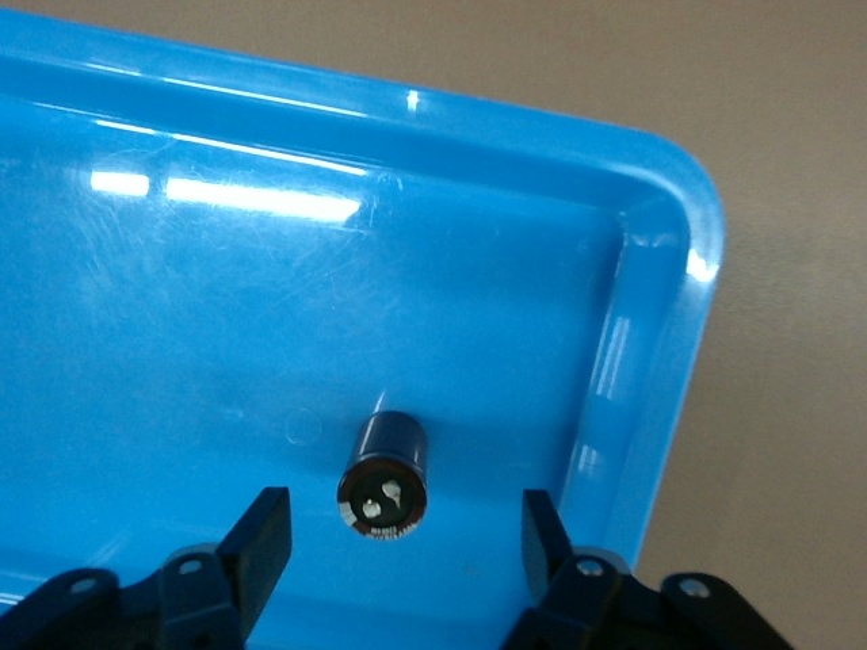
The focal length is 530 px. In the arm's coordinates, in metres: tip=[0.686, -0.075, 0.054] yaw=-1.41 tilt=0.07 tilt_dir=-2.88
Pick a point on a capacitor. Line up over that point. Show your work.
Capacitor: at (384, 475)
Where the gripper would land: (406, 512)
Gap right in the picture ≈ -0.007 m
Gap up in the picture ≈ 0.013 m
Picture right, in the arm's axes = (cos(yaw), sin(yaw)) = (cos(-1.41), sin(-1.41)) = (0.160, -0.987)
Picture up, in the arm's axes = (-sin(yaw), cos(yaw)) = (0.987, 0.160)
Move = gap right × picture right + gap up × picture up = -0.007 × (0.160, -0.987) + 0.013 × (0.987, 0.160) = (0.012, 0.009) m
Target = tip + move = (0.686, -0.075) + (0.012, 0.009) = (0.698, -0.066) m
Length of the move = √(0.012² + 0.009²) = 0.015 m
Lined up to begin with (within 0.02 m)? 0.015 < 0.02, so yes
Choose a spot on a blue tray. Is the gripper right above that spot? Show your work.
Blue tray: at (202, 337)
Where the gripper would land: (406, 512)
Gap right in the picture ≈ -0.083 m
Gap up in the picture ≈ 0.053 m
Picture right, in the arm's axes = (cos(yaw), sin(yaw)) = (cos(-1.41), sin(-1.41)) = (0.160, -0.987)
Picture up, in the arm's axes = (-sin(yaw), cos(yaw)) = (0.987, 0.160)
Move = gap right × picture right + gap up × picture up = -0.083 × (0.160, -0.987) + 0.053 × (0.987, 0.160) = (0.039, 0.090) m
Target = tip + move = (0.686, -0.075) + (0.039, 0.090) = (0.725, 0.015) m
Length of the move = √(0.039² + 0.090²) = 0.098 m
Lined up (within 0.02 m)? 0.098 ≥ 0.02, so no
